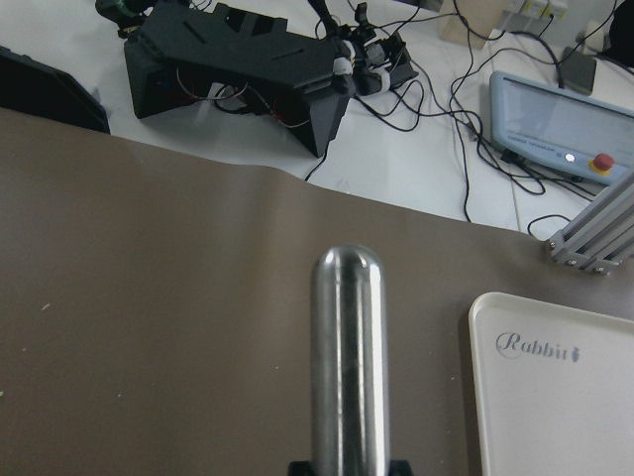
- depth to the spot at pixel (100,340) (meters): 0.364
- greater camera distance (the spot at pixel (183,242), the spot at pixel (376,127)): spot at pixel (376,127)
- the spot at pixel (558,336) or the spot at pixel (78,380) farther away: spot at pixel (558,336)
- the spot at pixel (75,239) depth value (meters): 0.409
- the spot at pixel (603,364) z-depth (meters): 0.443
